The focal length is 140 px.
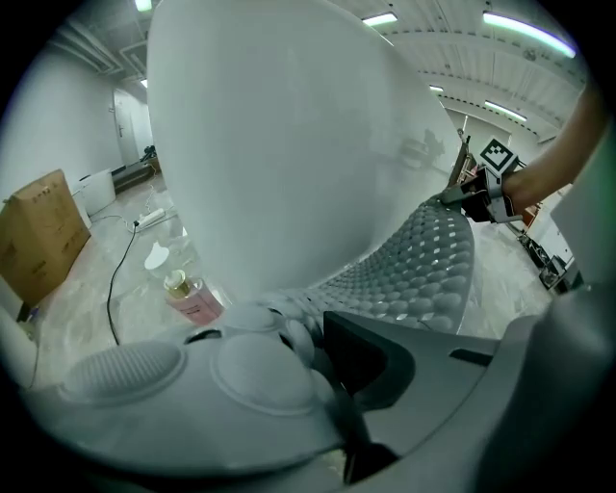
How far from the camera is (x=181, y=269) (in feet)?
1.41

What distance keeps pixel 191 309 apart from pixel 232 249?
13.0cm

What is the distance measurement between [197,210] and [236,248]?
0.09m

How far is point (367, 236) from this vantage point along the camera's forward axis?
466 mm

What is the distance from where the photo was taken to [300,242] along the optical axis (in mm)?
318

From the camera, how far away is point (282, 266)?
325 millimetres

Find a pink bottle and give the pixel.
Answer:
[193,298]

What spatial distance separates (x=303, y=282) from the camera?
1.321 ft

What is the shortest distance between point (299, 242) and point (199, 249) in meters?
0.19

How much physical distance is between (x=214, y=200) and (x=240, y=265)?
12.9 cm

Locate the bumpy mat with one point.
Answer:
(413,269)

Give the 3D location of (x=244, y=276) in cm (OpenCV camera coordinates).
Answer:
(-13.4, 6.6, 28.0)

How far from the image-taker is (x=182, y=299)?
0.585ft

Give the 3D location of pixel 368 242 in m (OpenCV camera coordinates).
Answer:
(0.203, -0.010, 0.489)

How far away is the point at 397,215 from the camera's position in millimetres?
510

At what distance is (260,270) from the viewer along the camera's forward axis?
0.29m
